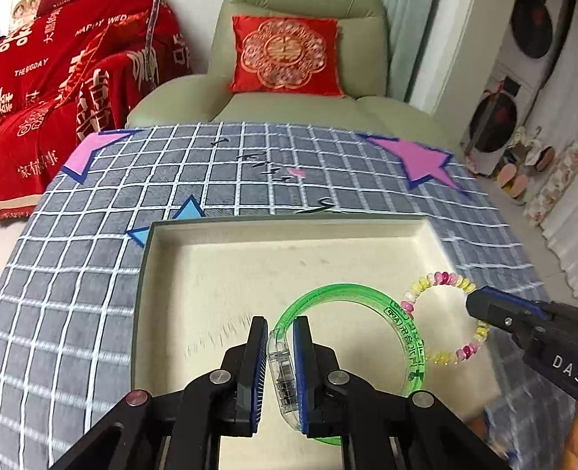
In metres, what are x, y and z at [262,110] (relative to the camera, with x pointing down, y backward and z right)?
(-0.382, -0.765, -0.078)

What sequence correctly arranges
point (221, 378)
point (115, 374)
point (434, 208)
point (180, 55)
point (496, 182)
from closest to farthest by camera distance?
point (221, 378) < point (115, 374) < point (434, 208) < point (180, 55) < point (496, 182)

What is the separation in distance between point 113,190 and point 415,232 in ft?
1.24

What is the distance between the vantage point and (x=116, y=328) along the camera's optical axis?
0.19 m

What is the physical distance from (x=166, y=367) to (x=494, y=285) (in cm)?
38.2

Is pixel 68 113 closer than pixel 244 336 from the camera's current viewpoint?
No

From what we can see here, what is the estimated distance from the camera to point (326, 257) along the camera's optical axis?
26.5cm

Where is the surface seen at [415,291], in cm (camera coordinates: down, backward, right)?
(3.5, -15.8, 8.1)

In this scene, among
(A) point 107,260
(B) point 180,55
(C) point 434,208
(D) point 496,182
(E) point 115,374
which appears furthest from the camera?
(D) point 496,182

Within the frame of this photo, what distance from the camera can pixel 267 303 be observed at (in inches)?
8.77

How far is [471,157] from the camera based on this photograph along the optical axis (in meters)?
1.37

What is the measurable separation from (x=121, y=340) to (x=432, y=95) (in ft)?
4.48

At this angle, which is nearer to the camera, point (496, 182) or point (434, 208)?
point (434, 208)

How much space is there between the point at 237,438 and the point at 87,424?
0.12 m

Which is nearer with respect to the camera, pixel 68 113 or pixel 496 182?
pixel 68 113

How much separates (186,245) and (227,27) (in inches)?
42.69

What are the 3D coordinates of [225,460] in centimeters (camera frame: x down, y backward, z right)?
(15.3, -13.4, -4.3)

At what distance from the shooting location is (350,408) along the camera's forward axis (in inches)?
2.31

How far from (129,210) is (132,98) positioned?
65.0 centimetres

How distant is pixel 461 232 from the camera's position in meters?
0.34

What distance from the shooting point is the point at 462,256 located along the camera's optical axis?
29.9 centimetres

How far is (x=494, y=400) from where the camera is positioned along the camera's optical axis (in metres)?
0.17

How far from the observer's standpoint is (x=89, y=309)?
191 mm
